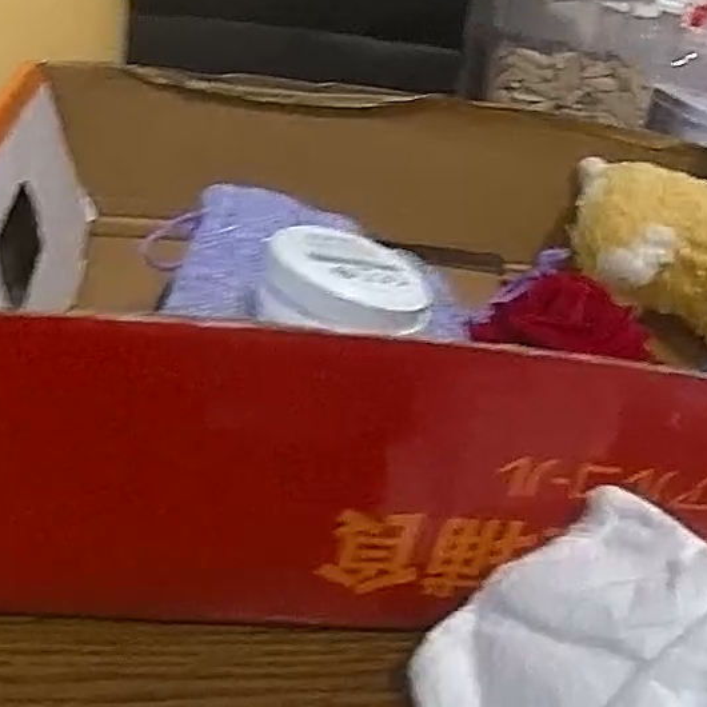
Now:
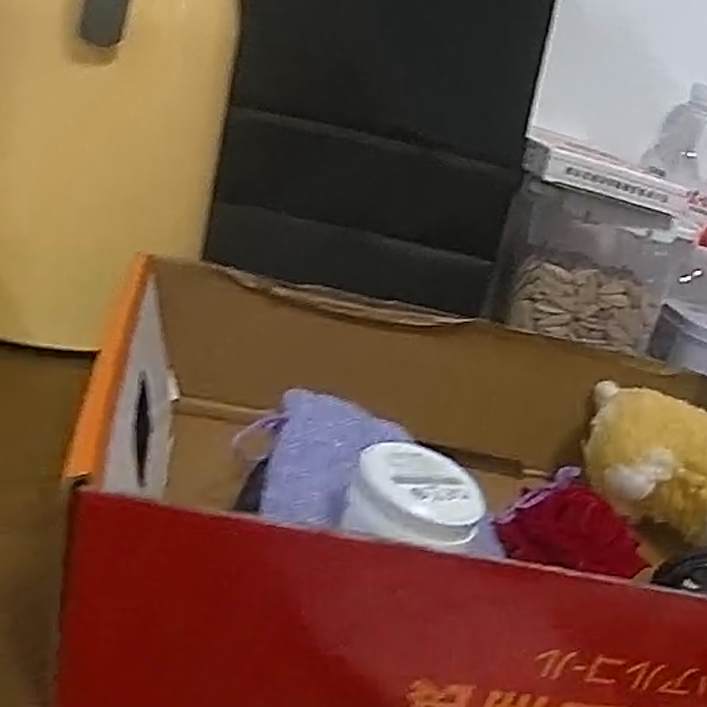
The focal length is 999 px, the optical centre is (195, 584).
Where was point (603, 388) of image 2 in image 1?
[588, 165]
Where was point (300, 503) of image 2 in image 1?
[209, 306]
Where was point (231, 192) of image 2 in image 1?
[152, 2]
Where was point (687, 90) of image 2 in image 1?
out of view
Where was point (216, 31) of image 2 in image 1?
out of view
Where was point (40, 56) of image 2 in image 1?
out of view
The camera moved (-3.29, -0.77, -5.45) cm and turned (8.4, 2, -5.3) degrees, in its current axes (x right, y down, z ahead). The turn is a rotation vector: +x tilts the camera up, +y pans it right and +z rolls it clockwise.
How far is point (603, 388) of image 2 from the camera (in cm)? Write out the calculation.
In image 1: (588, 165)
Lens distortion: too large to triangulate
Estimated depth ≈ 42.6 cm
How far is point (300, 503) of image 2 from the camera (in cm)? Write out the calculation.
In image 1: (209, 306)
Lens distortion: too large to triangulate
Estimated depth ≈ 31.5 cm
